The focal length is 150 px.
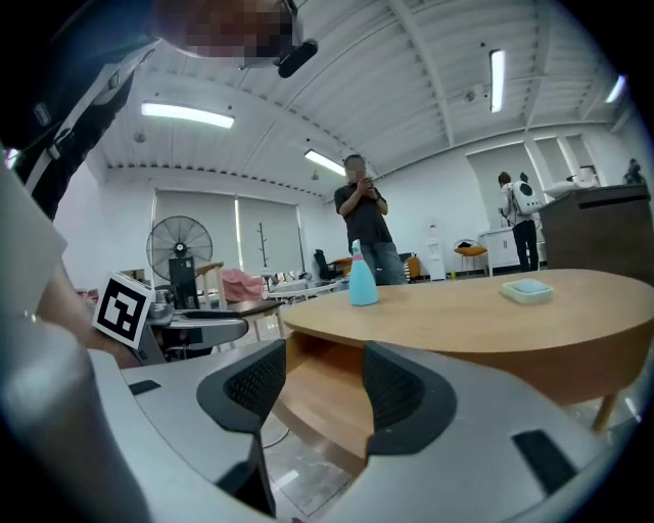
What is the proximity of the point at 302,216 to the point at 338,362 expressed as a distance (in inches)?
162.63

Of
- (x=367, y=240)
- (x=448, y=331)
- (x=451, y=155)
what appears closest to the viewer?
(x=448, y=331)

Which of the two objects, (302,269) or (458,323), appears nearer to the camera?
(458,323)

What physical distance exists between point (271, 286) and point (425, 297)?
10.046 ft

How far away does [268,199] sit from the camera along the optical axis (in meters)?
3.445

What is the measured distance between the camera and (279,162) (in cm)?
273.1

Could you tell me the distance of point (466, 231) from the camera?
92.73 inches

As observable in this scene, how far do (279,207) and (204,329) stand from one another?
4063 mm

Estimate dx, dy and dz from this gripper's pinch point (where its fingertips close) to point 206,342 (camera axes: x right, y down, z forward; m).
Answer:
(-0.138, 0.042, 0.046)

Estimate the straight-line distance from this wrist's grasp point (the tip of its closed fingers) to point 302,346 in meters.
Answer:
0.314

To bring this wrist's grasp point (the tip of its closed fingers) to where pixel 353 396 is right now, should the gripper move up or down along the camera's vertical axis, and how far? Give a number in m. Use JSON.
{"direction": "down", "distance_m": 0.167}

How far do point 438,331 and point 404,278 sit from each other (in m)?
1.071

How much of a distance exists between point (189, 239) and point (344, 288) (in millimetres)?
2711

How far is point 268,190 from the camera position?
3.390 metres

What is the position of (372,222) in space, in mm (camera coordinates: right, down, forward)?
(397, -359, 1209)

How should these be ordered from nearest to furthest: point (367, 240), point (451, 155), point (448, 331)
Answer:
point (448, 331) < point (367, 240) < point (451, 155)

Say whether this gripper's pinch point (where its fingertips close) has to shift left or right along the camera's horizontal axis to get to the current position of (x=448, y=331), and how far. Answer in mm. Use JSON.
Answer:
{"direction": "right", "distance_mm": 192}

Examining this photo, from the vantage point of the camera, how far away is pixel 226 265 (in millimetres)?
2838

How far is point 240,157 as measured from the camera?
91.33 inches

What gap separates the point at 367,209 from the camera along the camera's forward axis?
123.3cm

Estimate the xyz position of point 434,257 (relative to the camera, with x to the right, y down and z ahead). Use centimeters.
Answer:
(216.3, -15.6, 263.6)

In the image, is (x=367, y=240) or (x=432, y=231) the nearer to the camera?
(x=367, y=240)

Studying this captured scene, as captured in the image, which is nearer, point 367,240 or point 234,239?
point 367,240

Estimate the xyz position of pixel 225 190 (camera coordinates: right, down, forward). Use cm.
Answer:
(-206.5, -158.1, 272.1)

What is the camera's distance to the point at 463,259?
2438mm

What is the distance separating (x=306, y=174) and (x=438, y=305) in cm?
382.1

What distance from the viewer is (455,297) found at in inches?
12.18
